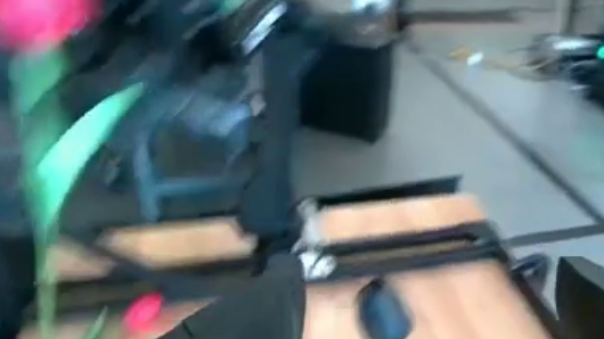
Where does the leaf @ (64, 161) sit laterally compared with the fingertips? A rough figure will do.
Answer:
Looks like 19cm to the left.
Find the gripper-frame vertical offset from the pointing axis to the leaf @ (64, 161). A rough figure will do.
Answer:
Move 3cm down.
